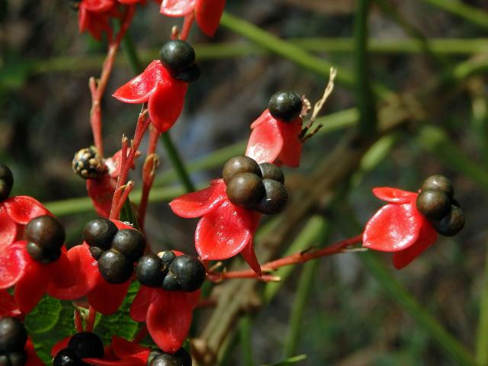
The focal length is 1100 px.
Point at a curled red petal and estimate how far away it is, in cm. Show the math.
Position in the image: (171, 318)
Edges: (161, 348), (180, 291)
Span in the image = sqrt((180 - 161)**2 + (348 - 291)**2) = 60 px
Physical span ~ 1.1 cm
Distance = focal length * physical span / span in the image = 1100 * 1.1 / 60 = 20.2 cm
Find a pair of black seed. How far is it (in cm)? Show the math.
Position in the image: (171, 271)
Edges: (136, 268), (204, 275)
Span in the image = sqrt((204 - 136)**2 + (275 - 268)**2) = 68 px
Physical span ~ 1.2 cm
Distance = focal length * physical span / span in the image = 1100 * 1.2 / 68 = 19.4 cm
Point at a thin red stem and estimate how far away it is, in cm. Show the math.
Position in the image: (287, 260)
Edges: (210, 280), (361, 239)
Span in the image = sqrt((361 - 210)**2 + (280 - 239)**2) = 156 px
Physical span ~ 3.0 cm
Distance = focal length * physical span / span in the image = 1100 * 3.0 / 156 = 21.2 cm
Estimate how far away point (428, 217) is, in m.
0.207
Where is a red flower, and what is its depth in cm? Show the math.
Position in the image: (219, 224)
Edges: (189, 193), (260, 272)
Span in the image = sqrt((260 - 189)**2 + (272 - 193)**2) = 106 px
Physical span ~ 2.0 cm
Distance = focal length * physical span / span in the image = 1100 * 2.0 / 106 = 20.8 cm
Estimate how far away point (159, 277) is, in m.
0.195
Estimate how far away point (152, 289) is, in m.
0.200
